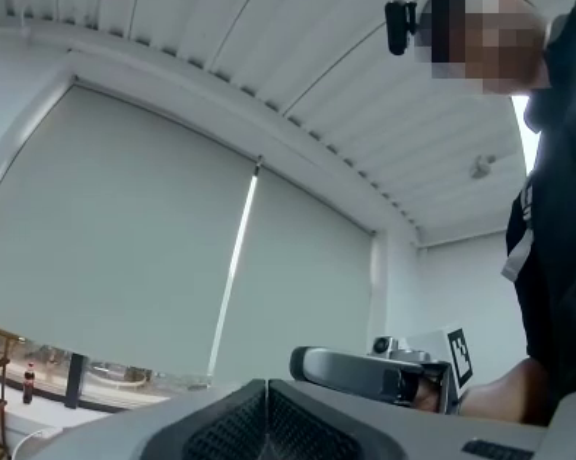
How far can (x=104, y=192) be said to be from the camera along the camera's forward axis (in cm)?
115.3

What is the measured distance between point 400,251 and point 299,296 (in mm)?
1748

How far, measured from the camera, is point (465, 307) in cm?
234.0

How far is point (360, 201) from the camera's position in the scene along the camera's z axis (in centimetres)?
248.7

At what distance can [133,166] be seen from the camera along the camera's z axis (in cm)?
132.0

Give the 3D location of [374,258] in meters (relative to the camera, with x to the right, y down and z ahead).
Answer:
(1.081, 0.331, 2.689)

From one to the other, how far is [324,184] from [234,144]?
0.964m

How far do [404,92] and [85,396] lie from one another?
10.096ft

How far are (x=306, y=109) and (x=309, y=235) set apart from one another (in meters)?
1.127

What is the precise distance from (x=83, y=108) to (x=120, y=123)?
1.083ft

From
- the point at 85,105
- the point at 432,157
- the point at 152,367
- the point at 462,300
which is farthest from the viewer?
the point at 462,300

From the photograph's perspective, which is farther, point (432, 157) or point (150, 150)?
point (432, 157)

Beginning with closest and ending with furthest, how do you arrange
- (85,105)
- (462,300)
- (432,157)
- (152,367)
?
(152,367) < (85,105) < (432,157) < (462,300)

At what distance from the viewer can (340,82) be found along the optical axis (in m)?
1.609

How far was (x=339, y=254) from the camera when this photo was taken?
2321 mm

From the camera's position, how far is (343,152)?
2.234m

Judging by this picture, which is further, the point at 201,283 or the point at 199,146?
the point at 199,146

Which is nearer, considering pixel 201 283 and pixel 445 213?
pixel 201 283

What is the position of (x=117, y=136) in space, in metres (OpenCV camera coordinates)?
(-1.191, -0.738, 1.307)

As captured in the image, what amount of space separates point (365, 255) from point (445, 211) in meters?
1.289

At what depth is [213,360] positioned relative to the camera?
122.7 cm

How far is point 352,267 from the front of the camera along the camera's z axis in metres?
2.400

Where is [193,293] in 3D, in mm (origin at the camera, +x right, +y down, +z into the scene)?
(-618, 402, 1308)
